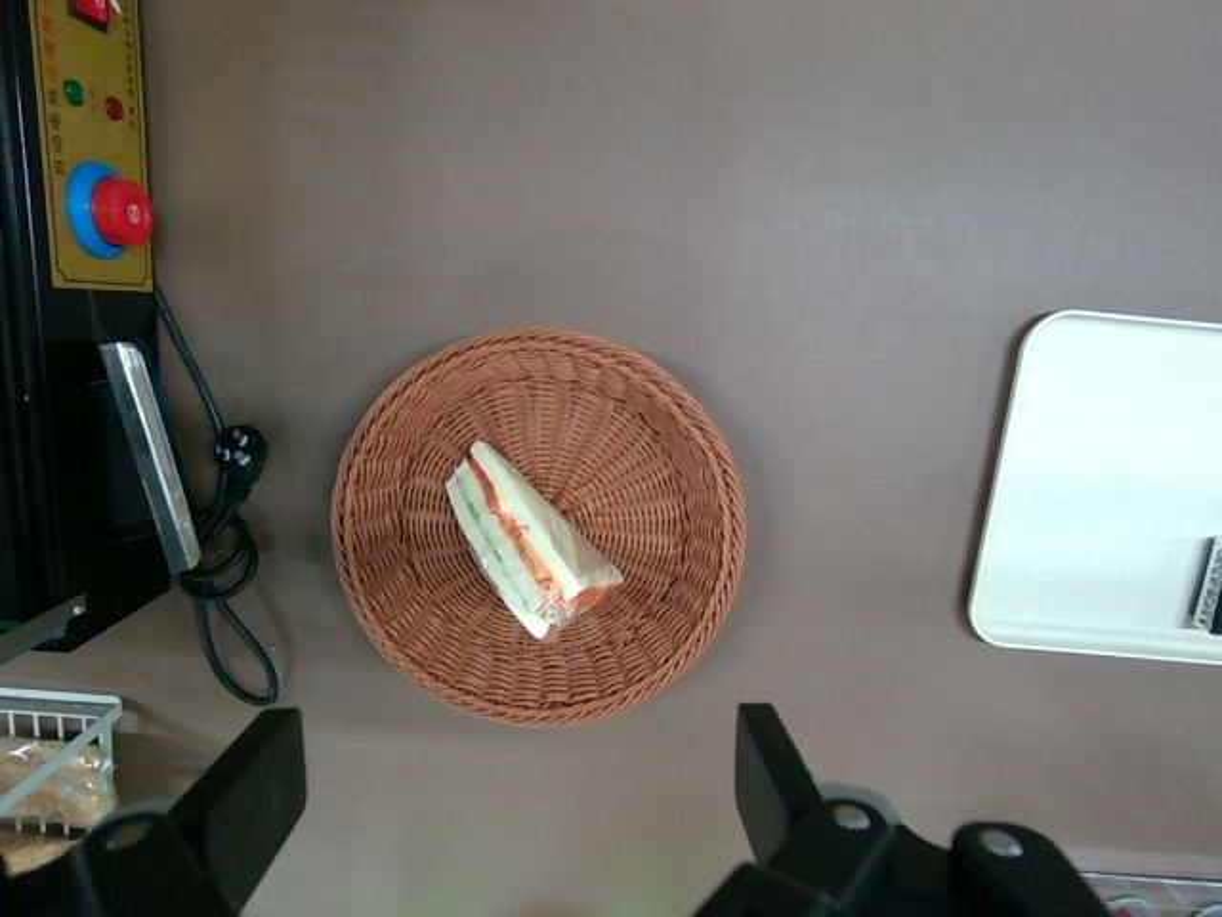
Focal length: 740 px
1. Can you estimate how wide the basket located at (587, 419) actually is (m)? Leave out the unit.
0.291
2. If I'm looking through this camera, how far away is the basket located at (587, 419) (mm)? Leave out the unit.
553
